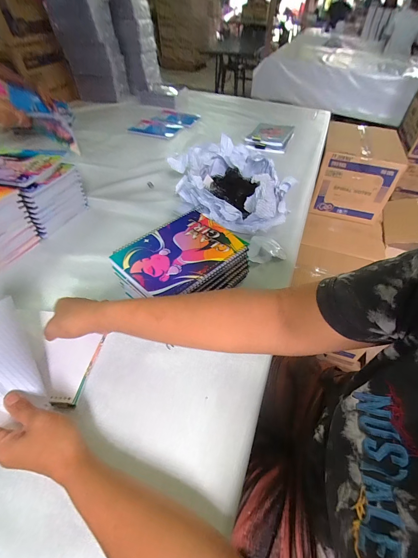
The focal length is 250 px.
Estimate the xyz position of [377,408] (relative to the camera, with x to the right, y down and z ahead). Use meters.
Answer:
(0.159, 0.122, 0.218)

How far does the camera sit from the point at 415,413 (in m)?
0.18

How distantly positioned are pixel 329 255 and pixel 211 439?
1.01 metres

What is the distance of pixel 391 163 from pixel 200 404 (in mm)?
1190

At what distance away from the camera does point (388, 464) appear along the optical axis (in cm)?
19.9

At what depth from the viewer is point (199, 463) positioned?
0.986 feet

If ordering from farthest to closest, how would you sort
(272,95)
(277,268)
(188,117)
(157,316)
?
(272,95)
(188,117)
(277,268)
(157,316)

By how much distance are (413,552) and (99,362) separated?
40.4 centimetres

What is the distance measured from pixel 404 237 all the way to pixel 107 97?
1826mm

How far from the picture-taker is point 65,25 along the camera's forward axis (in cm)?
117.8

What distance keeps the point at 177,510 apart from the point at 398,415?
232 millimetres

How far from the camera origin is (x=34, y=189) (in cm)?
59.1

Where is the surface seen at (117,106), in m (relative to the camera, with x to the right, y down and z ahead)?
(-0.459, -0.874, 1.415)

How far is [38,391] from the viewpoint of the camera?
13.07 inches

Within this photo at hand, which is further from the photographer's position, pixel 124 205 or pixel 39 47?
pixel 39 47

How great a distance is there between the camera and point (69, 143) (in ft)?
3.07

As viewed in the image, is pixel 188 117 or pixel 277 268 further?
pixel 188 117

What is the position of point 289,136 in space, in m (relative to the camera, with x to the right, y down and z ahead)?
(0.331, -0.569, 1.059)

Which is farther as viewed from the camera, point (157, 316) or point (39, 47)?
point (39, 47)

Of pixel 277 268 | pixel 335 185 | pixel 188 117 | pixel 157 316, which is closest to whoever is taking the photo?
pixel 157 316

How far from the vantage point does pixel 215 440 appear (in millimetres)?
320

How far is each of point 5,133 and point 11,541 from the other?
1.28m

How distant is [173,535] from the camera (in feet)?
0.73
